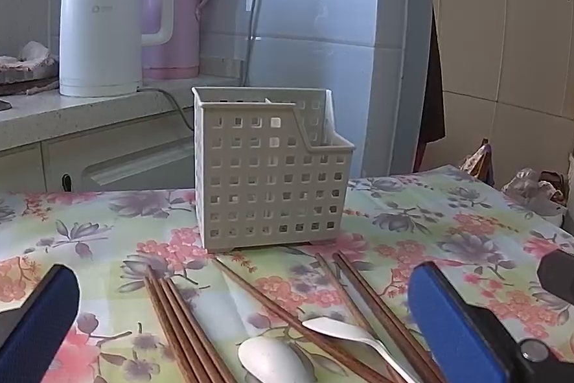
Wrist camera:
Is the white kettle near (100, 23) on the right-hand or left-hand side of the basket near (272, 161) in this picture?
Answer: left
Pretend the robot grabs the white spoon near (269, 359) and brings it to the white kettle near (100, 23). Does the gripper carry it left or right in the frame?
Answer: left
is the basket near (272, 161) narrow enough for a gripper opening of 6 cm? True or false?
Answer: false
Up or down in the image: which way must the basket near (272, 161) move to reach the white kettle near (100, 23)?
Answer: up
